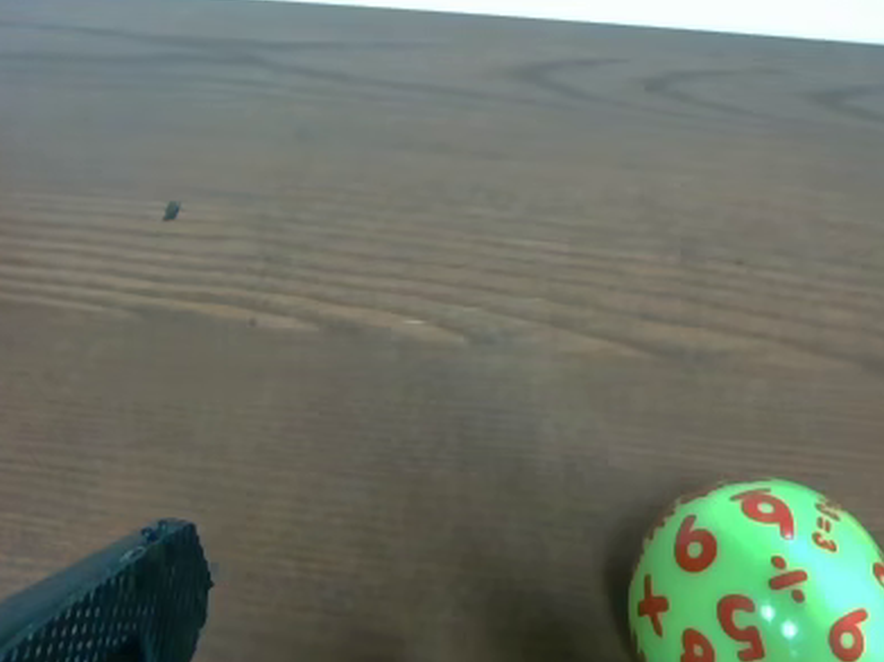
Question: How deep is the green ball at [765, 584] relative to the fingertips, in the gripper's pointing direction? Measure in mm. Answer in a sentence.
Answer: The along-axis distance from the fingertips to the green ball at [765, 584] works out to 44mm.

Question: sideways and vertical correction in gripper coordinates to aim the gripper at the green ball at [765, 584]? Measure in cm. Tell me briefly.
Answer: It's 4.9cm right and 5.2cm down.

